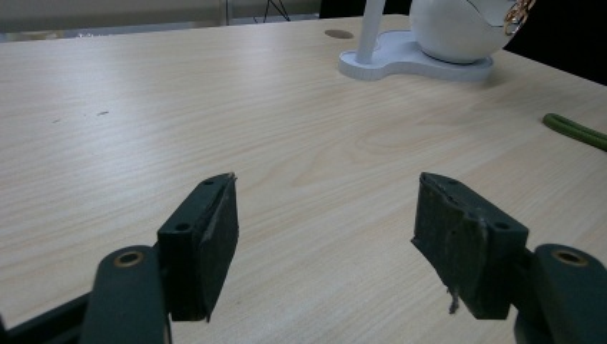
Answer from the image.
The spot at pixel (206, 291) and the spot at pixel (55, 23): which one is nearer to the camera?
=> spot at pixel (206, 291)
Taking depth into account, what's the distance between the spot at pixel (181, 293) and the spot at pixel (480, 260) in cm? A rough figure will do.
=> 7
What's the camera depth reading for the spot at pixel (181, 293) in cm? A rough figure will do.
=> 7
